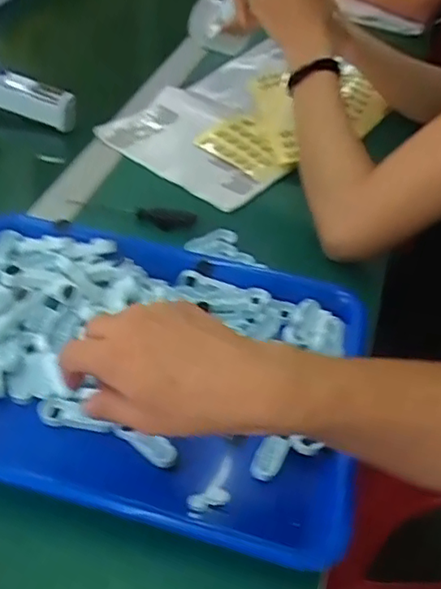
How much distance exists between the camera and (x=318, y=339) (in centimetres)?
47.7

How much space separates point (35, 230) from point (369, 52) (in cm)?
42.2

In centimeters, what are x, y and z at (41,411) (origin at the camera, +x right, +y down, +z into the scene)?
(-12.6, 8.2, 40.3)

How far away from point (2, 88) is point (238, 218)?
11.90 inches

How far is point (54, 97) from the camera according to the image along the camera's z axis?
0.652m

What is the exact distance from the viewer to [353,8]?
40.72 inches

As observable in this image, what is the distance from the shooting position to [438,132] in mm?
464

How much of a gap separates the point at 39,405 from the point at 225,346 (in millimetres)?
171

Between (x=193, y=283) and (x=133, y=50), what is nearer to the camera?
(x=193, y=283)

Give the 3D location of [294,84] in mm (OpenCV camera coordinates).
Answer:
(67, -195, 591)

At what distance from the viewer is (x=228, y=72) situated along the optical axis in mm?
776

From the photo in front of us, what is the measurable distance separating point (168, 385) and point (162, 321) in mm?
40

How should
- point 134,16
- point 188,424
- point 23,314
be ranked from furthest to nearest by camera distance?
1. point 134,16
2. point 23,314
3. point 188,424

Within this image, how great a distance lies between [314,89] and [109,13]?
0.995 metres

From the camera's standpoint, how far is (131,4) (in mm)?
1331

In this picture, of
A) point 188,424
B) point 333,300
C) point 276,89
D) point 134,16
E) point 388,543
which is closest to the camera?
point 188,424

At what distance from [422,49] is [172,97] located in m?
0.280

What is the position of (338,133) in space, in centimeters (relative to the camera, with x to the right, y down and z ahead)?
(9.8, -13.3, 53.0)

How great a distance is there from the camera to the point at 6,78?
2.165 feet

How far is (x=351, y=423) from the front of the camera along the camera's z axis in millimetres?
307

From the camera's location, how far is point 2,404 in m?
0.402

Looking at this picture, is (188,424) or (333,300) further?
(333,300)

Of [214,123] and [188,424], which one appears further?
[214,123]
